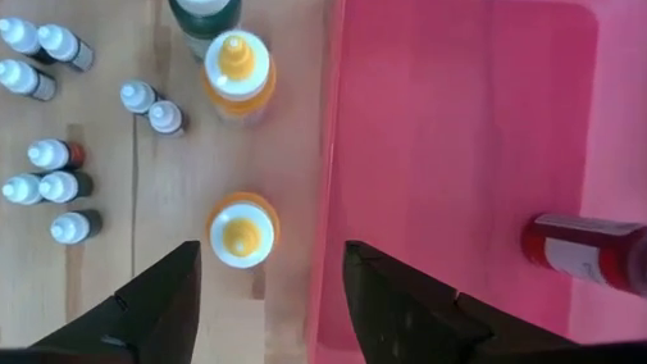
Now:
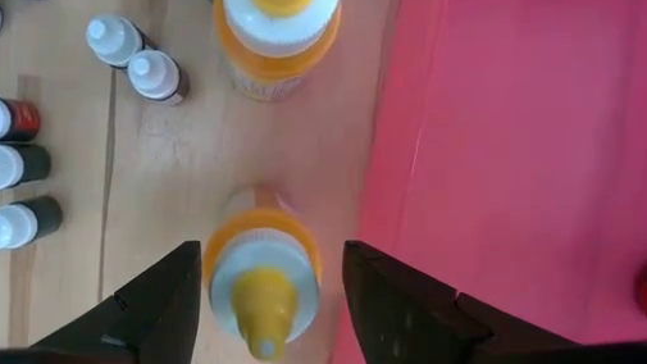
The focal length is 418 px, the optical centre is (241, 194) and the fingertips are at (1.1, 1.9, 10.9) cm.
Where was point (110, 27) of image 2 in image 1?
[137, 88]
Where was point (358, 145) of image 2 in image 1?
[309, 155]
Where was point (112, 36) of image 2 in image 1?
[137, 94]
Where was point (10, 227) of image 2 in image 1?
[74, 226]
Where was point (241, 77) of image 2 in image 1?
[223, 114]
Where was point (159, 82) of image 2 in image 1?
[169, 121]
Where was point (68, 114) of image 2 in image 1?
[103, 149]
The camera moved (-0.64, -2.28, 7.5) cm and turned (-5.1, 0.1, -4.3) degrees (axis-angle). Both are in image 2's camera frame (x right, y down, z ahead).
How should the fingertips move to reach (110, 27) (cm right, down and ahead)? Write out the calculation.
In image 1: (137, 88)
Lens distortion: small
Without the rotation = (137, 88) rotated by (5.1, -0.1, 4.3) degrees = (143, 40)
Shift in x = 143 - 110 = 33 px
Pixels from centre = 143 - 241 = -98 px
Depth = (focal length * move right - pixels from centre * move ahead) / shift = (418 * (-0.64) - (-98) * 7.5) / 33 = (-267.52 - (-735)) / 33 = 467.48 / 33 = 14.2 cm
Right of the camera = (x - centre x) * depth / focal length = (110 - 241) * 14.2 / 418 = -4.5 cm
Down from the camera = (y - centre y) * depth / focal length = (27 - 194) * 14.2 / 418 = -5.7 cm
Offset = (right, down, depth) - fingertips = (-4.5, -5.7, 14.2) - (1.1, 1.9, 10.9) = (-5.6, -7.6, 3.3) cm
Between the fingers? no
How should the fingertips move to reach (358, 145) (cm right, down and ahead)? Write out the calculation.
In image 1: (309, 155)
Lens distortion: small
Without the rotation = (309, 155) rotated by (5.1, -0.1, 4.3) degrees = (313, 122)
Shift in x = 313 - 358 = -45 px
Pixels from centre = 313 - 241 = 72 px
Depth = (focal length * move right - pixels from centre * move ahead) / shift = (418 * (-0.64) - 72 * 7.5) / (-45) = (-267.52 - 540) / (-45) = -807.52 / (-45) = 17.9 cm
Right of the camera = (x - centre x) * depth / focal length = (358 - 241) * 17.9 / 418 = 5.0 cm
Down from the camera = (y - centre y) * depth / focal length = (145 - 194) * 17.9 / 418 = -2.1 cm
Offset = (right, down, depth) - fingertips = (5.0, -2.1, 17.9) - (1.1, 1.9, 10.9) = (3.9, -4.0, 7.0) cm
Between the fingers? no
